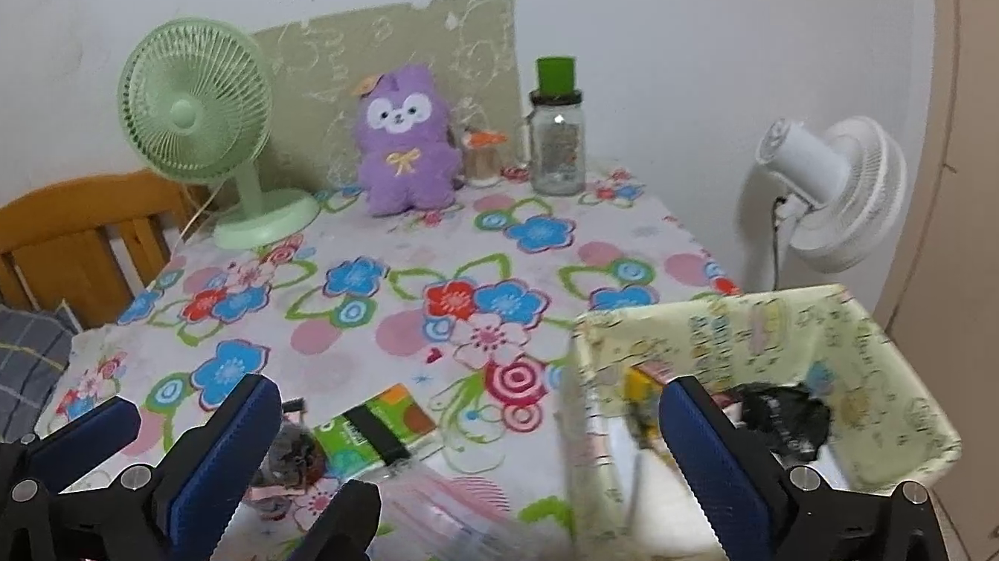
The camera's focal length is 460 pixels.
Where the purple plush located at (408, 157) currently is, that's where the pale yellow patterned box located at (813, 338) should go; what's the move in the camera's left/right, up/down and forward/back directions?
Left by 31.5 centimetres, then up by 18.3 centimetres, then forward by 35.0 centimetres
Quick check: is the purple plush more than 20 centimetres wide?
No
